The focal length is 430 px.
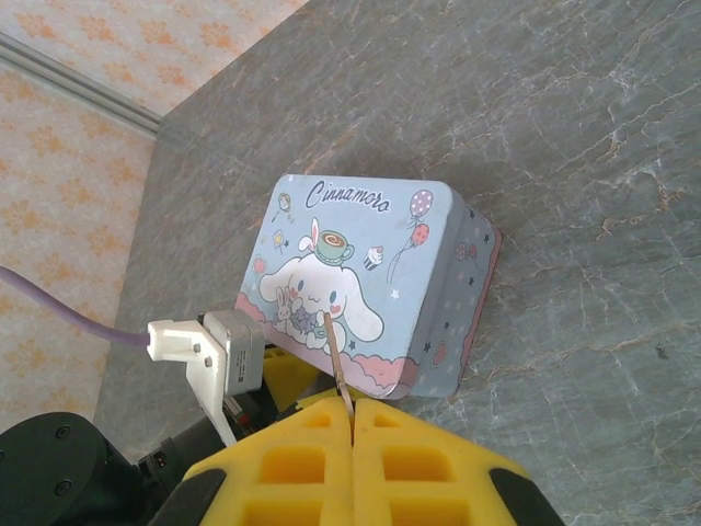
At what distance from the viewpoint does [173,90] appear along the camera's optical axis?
782mm

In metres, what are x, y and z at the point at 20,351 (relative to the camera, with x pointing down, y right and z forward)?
(0.141, -0.514, 0.651)

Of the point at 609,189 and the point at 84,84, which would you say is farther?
the point at 84,84

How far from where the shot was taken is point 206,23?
63.6cm

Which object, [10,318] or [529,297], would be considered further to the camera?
[10,318]

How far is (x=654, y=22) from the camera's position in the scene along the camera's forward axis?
10.47 inches

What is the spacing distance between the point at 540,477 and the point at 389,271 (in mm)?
144

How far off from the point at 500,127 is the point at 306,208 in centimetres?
15.8

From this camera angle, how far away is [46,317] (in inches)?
26.93

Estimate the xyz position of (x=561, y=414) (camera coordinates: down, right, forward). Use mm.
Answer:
(88, 117, 241)

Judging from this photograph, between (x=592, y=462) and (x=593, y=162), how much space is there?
17.6cm

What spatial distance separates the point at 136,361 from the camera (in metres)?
0.617

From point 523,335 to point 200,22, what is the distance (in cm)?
64.2

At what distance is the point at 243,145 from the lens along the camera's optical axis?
0.577m

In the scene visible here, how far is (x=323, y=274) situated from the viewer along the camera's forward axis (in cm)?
29.1

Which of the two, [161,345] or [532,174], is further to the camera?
[532,174]

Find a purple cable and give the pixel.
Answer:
[66,305]

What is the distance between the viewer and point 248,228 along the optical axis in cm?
51.2

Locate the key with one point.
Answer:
(336, 359)
